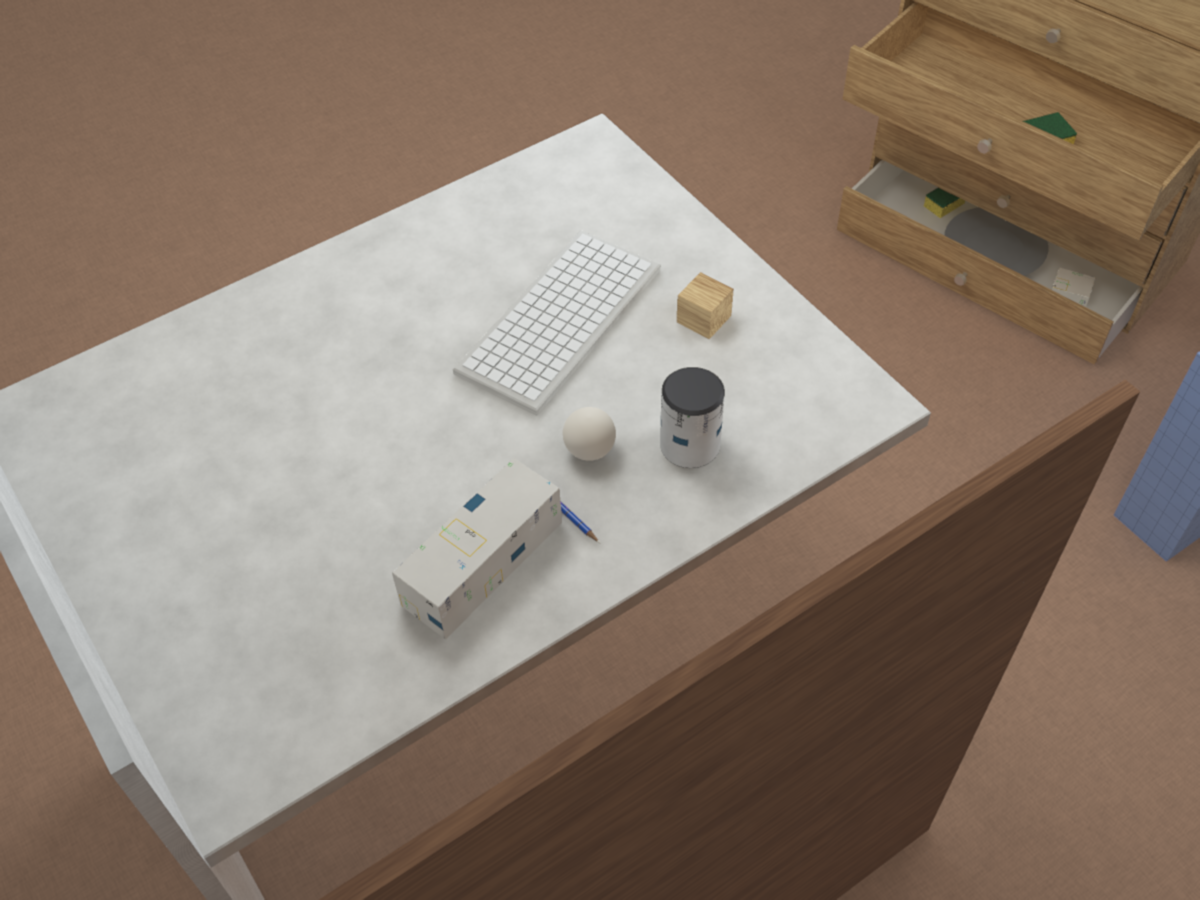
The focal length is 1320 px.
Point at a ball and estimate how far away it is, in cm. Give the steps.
Position in the image: (589, 433)
Edge pixels: (563, 434), (615, 434)
Size in pixels = 615 - 563 = 52 px
Physical size ~ 6.2 cm
Distance from the camera = focal length * physical size / size in pixels = 1320 * 6.2 / 52 = 157.4 cm
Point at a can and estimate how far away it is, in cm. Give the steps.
Position in the image: (691, 417)
Edge pixels: (690, 467), (693, 367)
Size in pixels = sqrt((693 - 690)**2 + (467 - 367)**2) = 100 px
Physical size ~ 12.3 cm
Distance from the camera = focal length * physical size / size in pixels = 1320 * 12.3 / 100 = 162.4 cm
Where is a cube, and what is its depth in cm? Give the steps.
Position in the image: (704, 305)
Edge pixels: (691, 329), (717, 280)
Size in pixels = sqrt((717 - 691)**2 + (329 - 280)**2) = 55 px
Physical size ~ 7.1 cm
Distance from the camera = focal length * physical size / size in pixels = 1320 * 7.1 / 55 = 170.4 cm
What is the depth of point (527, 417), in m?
1.653
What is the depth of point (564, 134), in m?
1.981
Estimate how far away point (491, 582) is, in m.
1.483
